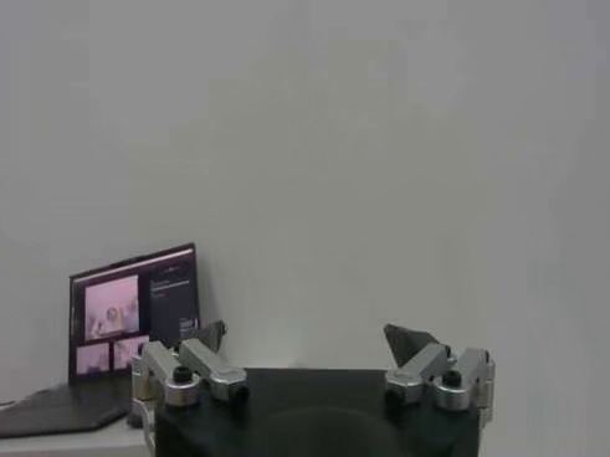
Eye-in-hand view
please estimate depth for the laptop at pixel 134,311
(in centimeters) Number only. 89.9
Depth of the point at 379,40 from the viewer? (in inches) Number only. 30.9
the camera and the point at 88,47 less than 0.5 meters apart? No.
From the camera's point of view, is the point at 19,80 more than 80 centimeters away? Yes.
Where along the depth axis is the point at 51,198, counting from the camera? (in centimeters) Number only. 107.3
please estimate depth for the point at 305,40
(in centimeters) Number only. 84.6
